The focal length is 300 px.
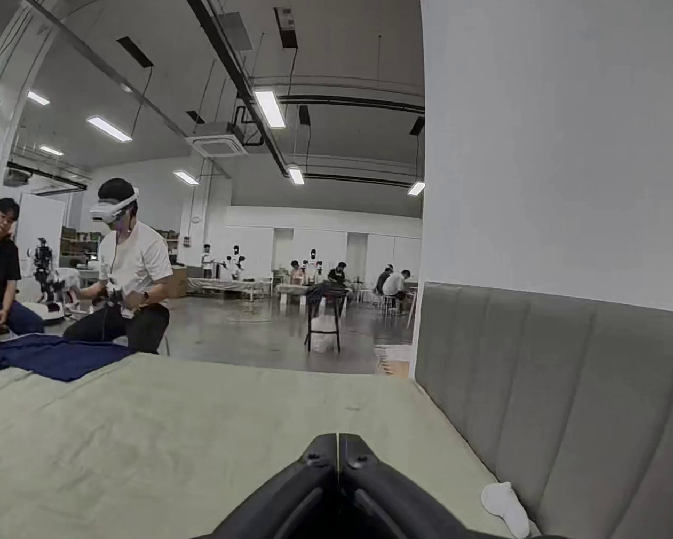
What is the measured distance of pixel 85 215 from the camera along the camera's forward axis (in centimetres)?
776.1

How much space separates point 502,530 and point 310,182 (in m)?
8.310

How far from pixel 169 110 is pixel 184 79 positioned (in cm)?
135.5

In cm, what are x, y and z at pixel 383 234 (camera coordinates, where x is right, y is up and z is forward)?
(123.5, 92.8, 795.5)

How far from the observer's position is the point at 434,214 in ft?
4.598

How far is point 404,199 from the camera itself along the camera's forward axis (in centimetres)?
825.9

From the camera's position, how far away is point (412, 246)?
314.00 inches

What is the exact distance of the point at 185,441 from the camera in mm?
531

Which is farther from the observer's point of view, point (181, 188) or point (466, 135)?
point (181, 188)

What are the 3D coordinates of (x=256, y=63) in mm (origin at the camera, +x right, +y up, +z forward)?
(-1631, 4312, 5319)

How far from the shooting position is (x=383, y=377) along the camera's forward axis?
110.7cm

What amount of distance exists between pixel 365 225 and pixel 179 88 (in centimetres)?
586.5

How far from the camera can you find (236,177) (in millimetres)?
7888

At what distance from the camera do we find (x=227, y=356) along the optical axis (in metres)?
2.875

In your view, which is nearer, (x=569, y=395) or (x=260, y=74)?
(x=569, y=395)

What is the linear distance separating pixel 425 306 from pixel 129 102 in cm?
836.4

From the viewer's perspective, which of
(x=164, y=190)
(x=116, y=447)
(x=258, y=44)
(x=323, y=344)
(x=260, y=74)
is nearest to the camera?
(x=116, y=447)

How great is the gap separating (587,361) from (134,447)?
824mm

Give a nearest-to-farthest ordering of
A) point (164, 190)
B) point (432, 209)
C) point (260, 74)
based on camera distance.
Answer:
point (432, 209)
point (260, 74)
point (164, 190)

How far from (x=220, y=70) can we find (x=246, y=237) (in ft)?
13.779

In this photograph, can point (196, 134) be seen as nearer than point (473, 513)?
No

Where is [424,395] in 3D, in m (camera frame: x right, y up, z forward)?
(0.298, -0.417, 0.933)

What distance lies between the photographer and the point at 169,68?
5.088 metres
